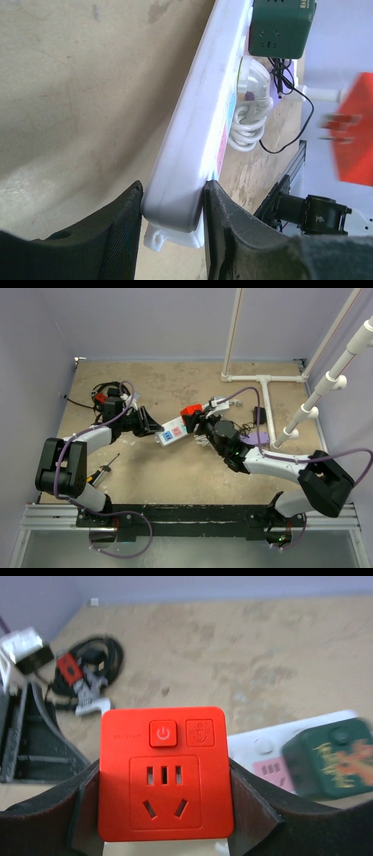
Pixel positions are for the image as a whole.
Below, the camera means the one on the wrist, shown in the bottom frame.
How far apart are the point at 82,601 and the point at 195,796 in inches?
31.79

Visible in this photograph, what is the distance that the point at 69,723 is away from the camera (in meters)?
0.445

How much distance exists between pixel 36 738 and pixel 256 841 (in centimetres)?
22.4

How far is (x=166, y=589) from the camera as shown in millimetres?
605

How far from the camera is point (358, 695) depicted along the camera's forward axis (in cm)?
33.1

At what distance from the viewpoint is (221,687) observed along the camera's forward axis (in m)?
0.400

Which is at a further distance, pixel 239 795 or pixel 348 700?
pixel 348 700

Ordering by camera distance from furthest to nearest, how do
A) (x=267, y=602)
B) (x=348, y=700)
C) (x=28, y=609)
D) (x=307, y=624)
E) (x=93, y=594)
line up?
(x=93, y=594) > (x=28, y=609) > (x=267, y=602) > (x=307, y=624) > (x=348, y=700)

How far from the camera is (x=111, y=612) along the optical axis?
2.106 feet

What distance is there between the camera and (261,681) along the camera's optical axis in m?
0.385

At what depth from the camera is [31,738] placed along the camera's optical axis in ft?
0.761

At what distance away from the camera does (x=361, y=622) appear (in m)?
0.399

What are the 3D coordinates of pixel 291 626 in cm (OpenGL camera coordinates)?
(17.4, 14.9, -43.5)

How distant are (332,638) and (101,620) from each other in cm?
51.3

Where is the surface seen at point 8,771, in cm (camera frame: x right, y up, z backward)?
(-15.5, -4.8, -20.8)

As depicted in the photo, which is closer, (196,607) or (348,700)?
(348,700)

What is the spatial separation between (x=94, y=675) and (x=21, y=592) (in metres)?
0.331
